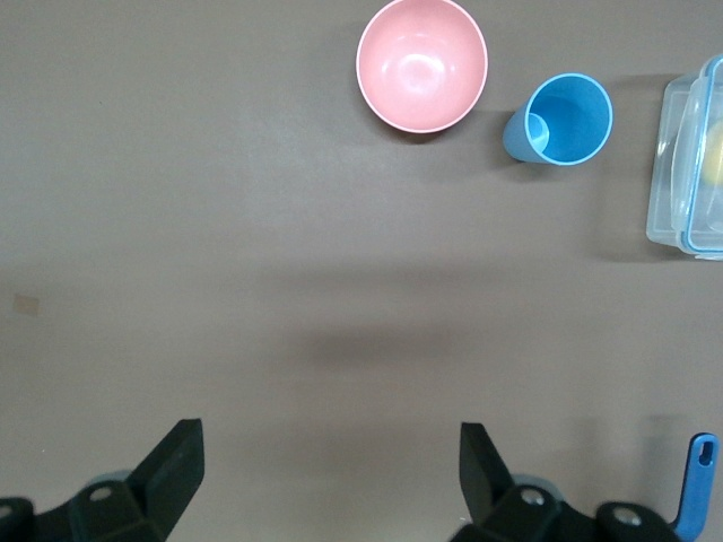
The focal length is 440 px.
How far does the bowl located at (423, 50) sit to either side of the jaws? The TCP must translate sideways to align with the bowl located at (423, 50), by 7.8 cm to the right.
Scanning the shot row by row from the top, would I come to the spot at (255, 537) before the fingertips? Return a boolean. False.
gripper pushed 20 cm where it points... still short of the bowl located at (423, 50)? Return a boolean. true
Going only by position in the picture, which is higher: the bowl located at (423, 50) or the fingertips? In the picture, the bowl located at (423, 50) appears higher than the fingertips.
